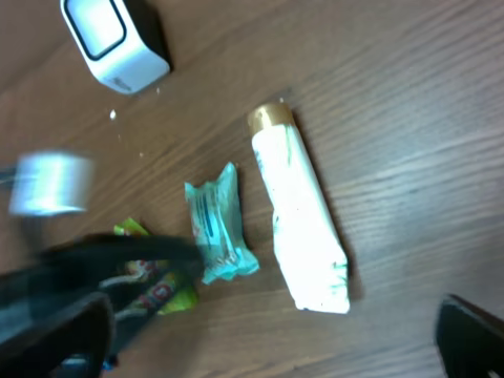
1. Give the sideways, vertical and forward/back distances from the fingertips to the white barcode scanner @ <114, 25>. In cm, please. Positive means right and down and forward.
(-18.9, -8.0, +37.2)
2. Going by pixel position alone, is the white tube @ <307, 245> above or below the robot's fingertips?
above
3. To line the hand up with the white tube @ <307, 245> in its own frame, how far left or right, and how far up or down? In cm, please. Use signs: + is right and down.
(+3.2, +11.2)
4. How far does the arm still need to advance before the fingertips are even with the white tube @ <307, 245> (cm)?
19.8
